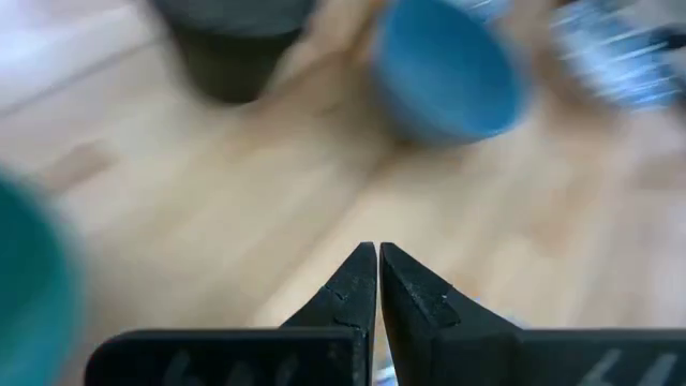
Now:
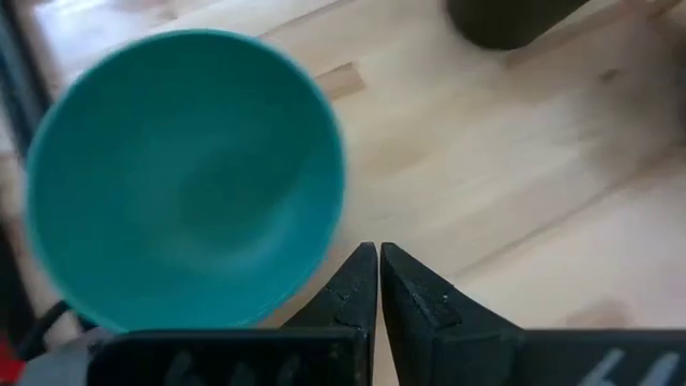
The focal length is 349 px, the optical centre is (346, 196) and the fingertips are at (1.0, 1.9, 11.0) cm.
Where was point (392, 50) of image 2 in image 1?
[132, 123]
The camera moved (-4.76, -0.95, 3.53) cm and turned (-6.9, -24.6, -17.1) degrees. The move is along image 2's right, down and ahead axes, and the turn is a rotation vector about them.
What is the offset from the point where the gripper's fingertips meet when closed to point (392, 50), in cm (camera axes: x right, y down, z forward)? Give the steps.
Match in image 1: (132, 123)
Lens distortion: small
Corrected for the turn = (132, 123) rotated by (6.9, 24.6, 17.1) degrees = (330, 57)
Shift in x = 330 − 392 = -62 px
Pixels from centre = 330 − 346 = -16 px
Depth = (focal length × move right − pixels from centre × move ahead) / shift = (349 × (-4.76) − (-16) × 3.53) / (-62) = (-1661.24 − (-56.48)) / (-62) = -1604.76 / (-62) = 25.9 cm
Right of the camera = (x − centre x) × depth / focal length = (392 − 346) × 25.9 / 349 = 3.4 cm
Down from the camera = (y − centre y) × depth / focal length = (50 − 196) × 25.9 / 349 = -10.8 cm
Offset = (right, down, depth) − fingertips = (3.4, -10.8, 25.9) − (1.0, 1.9, 11.0) = (2.4, -12.7, 14.9) cm
Would the fingertips close on that exact spot? no
